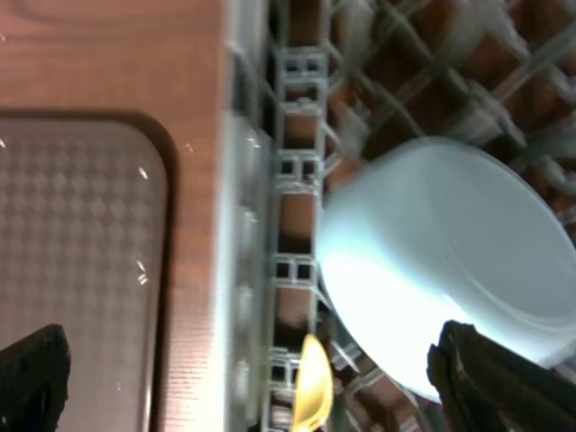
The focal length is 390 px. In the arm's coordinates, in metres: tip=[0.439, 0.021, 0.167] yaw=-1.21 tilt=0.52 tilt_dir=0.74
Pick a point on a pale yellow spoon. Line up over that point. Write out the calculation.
Pale yellow spoon: at (313, 400)
Where the gripper would land: (297, 281)
Error right in the picture ≈ 0.011 m
Error up in the picture ≈ -0.067 m
Picture right, in the arm's axes = (cos(yaw), sin(yaw)) = (cos(-1.21), sin(-1.21)) = (0.353, -0.936)
Picture up, in the arm's axes = (-sin(yaw), cos(yaw)) = (0.936, 0.353)
Move = error right × picture right + error up × picture up = 0.011 × (0.353, -0.936) + (-0.067) × (0.936, 0.353) = (-0.059, -0.034) m
Target = tip + move = (0.439, 0.021) + (-0.059, -0.034) = (0.380, -0.013) m
Length of the move = √((-0.059)² + (-0.034)²) = 0.068 m
Lined up already (within 0.02 m)? 0.068 ≥ 0.02, so no
